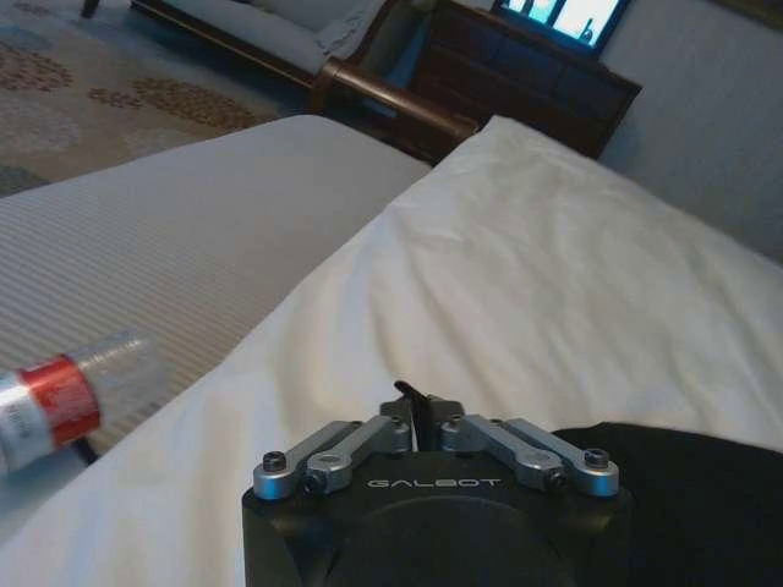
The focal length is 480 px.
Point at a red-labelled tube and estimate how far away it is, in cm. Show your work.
Pixel: (61, 391)
Endpoints: (54, 357), (90, 433)
Size in the image = sqrt((90 - 54)**2 + (433 - 357)**2) = 84 px
Real size ~ 6.0 cm
Distance = focal length * real size / size in the image = 480 * 6.0 / 84 = 34.3 cm
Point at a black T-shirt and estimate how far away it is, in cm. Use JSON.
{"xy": [697, 491], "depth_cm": 30.7}
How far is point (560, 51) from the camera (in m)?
2.472
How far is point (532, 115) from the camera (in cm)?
263.7
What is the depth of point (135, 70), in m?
2.367
